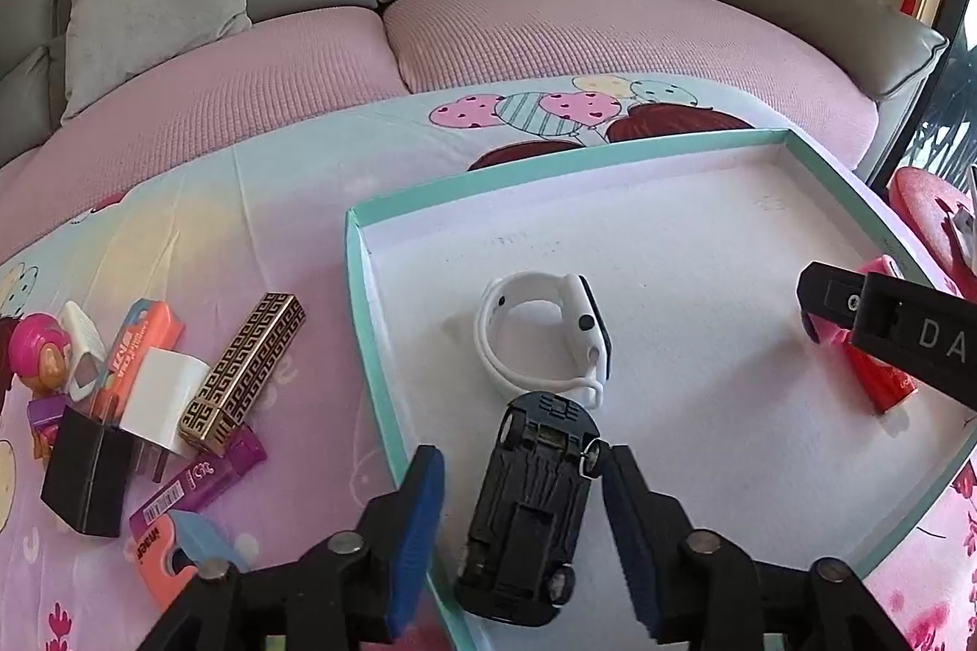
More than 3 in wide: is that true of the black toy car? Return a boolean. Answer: False
